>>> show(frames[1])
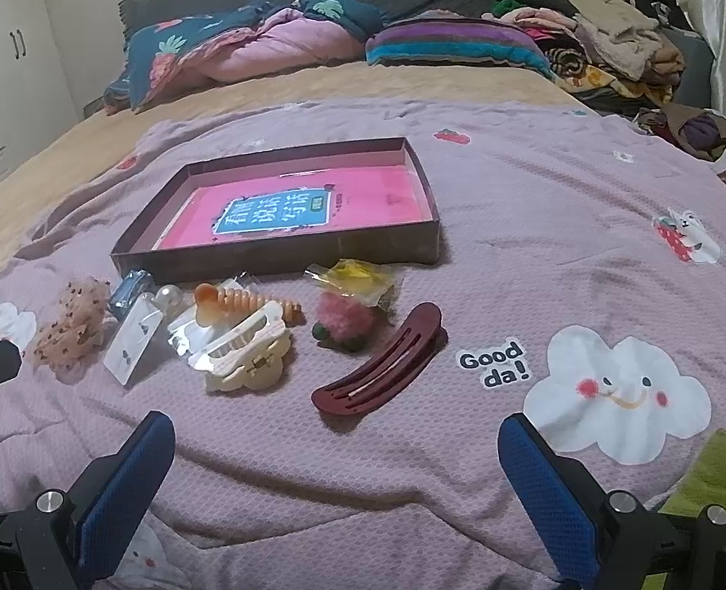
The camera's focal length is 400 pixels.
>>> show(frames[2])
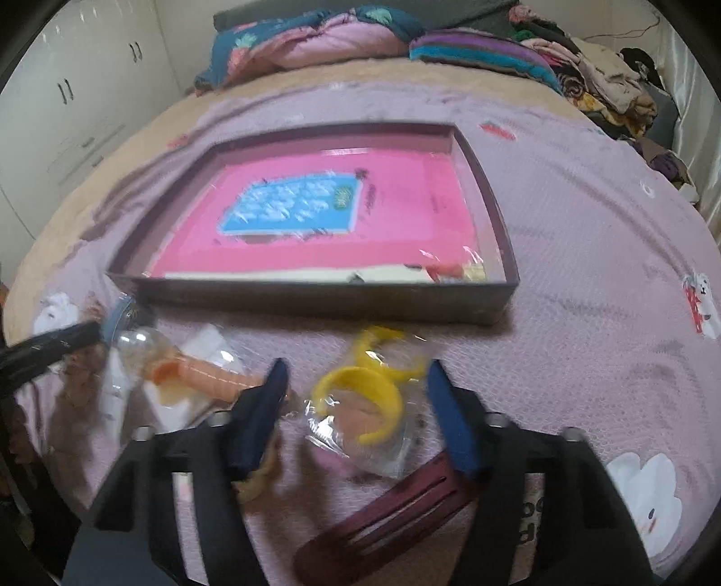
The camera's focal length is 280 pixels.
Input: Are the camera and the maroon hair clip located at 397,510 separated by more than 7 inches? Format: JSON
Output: {"value": false}
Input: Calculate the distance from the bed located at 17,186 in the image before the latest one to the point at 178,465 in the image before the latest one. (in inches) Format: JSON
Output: {"value_in": 45.5}
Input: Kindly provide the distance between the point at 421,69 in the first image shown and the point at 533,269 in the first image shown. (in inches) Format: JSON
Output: {"value_in": 39.9}
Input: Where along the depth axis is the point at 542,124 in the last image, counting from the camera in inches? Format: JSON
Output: {"value_in": 13.3}
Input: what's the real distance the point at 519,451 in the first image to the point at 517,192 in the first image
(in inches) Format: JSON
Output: {"value_in": 14.8}
